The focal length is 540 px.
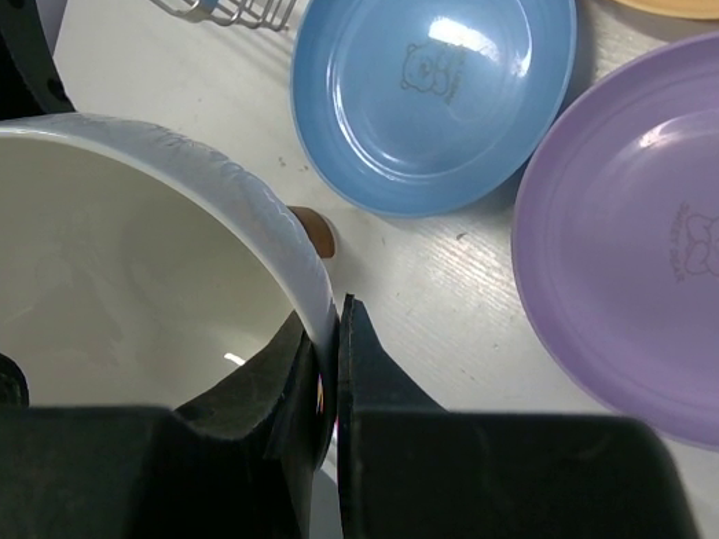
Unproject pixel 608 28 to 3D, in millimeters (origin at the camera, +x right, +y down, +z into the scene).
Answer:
(141, -137, 299)

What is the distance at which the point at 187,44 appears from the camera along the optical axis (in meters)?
0.495

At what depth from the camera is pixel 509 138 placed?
0.323 metres

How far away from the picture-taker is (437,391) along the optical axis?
1.220ft

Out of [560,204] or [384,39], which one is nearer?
[560,204]

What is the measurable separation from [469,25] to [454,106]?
5.2cm

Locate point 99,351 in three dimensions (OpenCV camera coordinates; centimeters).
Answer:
(-8.2, 2.6, 16.9)

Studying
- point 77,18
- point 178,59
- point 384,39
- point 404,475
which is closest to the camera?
point 404,475

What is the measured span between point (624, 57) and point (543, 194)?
88 mm

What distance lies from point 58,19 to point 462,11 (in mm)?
540

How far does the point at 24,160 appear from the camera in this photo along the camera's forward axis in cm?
12.3

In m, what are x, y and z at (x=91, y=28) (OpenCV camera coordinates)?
(-0.300, -0.269, 0.581)

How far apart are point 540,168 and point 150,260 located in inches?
8.75

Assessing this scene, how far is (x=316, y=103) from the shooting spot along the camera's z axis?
1.297 ft

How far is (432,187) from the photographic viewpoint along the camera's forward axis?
0.354 m

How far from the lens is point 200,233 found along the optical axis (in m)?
0.156

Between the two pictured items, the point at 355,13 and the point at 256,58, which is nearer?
the point at 355,13

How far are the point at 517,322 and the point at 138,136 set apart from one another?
0.278m

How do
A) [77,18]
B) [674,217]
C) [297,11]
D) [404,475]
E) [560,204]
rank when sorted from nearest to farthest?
[404,475] < [674,217] < [560,204] < [297,11] < [77,18]

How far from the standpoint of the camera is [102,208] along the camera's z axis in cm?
14.9

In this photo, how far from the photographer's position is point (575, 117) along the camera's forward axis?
0.953 ft

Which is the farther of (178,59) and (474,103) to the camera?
(178,59)

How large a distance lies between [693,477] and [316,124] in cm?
31.9
